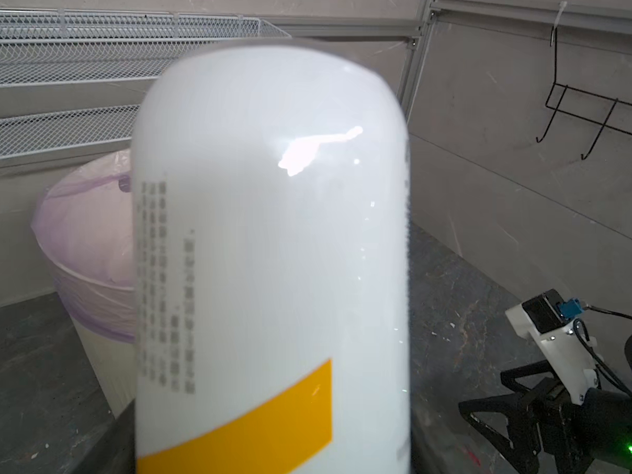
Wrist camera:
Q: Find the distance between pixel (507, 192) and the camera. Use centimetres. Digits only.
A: 79.0
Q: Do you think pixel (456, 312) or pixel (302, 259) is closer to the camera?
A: pixel (302, 259)
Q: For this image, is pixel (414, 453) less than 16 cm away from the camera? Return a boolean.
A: true
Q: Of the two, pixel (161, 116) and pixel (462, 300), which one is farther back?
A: pixel (462, 300)
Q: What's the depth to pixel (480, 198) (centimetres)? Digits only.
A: 84.1
